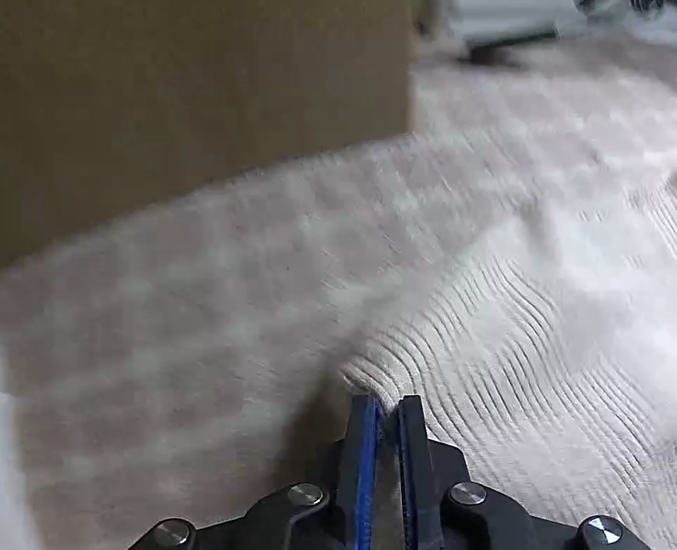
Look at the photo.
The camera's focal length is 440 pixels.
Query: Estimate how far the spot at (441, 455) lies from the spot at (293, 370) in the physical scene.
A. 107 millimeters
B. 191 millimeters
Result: A
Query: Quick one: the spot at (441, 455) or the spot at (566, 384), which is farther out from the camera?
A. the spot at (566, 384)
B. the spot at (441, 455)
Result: A
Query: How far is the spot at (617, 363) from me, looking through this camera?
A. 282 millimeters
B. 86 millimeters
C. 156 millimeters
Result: C
